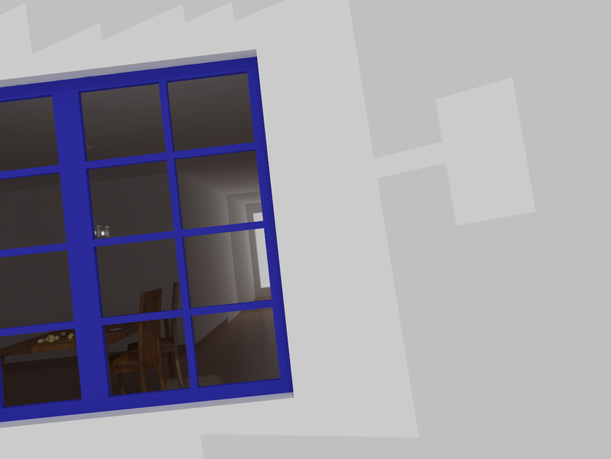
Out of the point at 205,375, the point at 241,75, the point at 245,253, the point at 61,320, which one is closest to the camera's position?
the point at 241,75

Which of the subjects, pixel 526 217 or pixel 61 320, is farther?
pixel 61 320

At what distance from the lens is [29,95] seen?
229 cm

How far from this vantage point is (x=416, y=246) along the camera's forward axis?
2141mm

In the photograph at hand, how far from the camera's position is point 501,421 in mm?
2117

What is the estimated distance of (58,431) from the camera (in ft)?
7.11

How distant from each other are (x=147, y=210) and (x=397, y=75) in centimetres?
589

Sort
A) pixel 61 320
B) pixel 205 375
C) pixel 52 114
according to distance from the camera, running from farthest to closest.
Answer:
pixel 61 320
pixel 205 375
pixel 52 114

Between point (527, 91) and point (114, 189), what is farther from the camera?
point (114, 189)

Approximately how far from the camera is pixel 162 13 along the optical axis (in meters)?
2.19

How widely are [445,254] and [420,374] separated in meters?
0.49

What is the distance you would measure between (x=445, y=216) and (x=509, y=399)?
0.78 metres

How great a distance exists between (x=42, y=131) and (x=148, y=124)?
0.87 m

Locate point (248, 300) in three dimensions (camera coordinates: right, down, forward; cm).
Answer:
(-136, 170, 1263)

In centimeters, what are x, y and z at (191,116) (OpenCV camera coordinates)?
(-97, -96, 450)

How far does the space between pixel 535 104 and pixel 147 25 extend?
162 cm

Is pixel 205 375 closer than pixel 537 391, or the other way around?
pixel 537 391

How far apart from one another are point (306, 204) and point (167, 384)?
4100 millimetres

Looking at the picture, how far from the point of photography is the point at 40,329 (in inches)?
89.0

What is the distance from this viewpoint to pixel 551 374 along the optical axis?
83.3 inches

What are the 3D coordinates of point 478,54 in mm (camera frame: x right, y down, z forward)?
(702, -709, 2149)

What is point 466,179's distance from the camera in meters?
2.14

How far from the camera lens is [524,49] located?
2.15m
